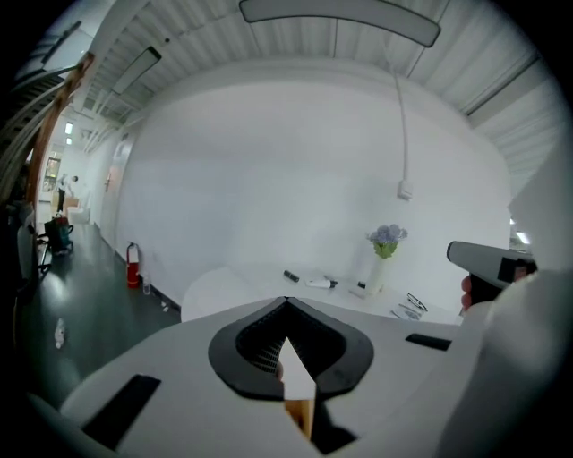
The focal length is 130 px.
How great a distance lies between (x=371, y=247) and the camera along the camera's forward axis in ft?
2.200

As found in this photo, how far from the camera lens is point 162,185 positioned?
905mm

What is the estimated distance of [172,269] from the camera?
88.9 centimetres

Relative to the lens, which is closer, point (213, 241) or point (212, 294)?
point (212, 294)

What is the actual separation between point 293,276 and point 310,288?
0.083 m

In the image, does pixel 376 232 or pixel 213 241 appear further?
pixel 213 241

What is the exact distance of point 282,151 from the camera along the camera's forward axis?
73.8 cm

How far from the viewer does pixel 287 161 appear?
73.5 centimetres

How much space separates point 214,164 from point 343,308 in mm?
1074

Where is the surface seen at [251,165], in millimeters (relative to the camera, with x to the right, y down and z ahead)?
(-211, -405, 771)

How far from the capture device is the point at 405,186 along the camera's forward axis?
594 mm

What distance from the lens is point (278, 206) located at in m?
0.748

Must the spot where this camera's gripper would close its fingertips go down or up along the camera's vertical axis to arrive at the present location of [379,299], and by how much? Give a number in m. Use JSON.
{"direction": "down", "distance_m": 0.252}

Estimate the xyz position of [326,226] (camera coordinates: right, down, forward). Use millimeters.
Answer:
(219, -21, 710)

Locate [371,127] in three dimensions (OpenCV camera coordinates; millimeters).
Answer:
(537, -651, 644)

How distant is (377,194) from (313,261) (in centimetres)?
52.0

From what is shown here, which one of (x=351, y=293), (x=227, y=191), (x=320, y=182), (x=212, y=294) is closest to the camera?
(x=212, y=294)

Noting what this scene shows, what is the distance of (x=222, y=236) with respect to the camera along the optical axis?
31.80 inches

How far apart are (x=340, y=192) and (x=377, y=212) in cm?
23.5

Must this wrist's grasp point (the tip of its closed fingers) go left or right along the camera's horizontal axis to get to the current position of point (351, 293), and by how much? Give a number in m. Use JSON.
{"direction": "right", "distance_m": 0.274}

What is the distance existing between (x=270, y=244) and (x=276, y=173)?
0.410 meters

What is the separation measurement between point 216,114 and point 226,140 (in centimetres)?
34.0

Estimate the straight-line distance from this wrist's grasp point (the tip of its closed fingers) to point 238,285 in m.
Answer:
0.361

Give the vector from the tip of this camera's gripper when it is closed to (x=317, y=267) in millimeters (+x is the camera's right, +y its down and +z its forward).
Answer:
(167, 152, 609)

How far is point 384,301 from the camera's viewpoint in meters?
0.481

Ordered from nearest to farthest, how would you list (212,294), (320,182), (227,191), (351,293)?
(212,294), (351,293), (320,182), (227,191)

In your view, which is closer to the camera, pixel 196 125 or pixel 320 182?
pixel 320 182
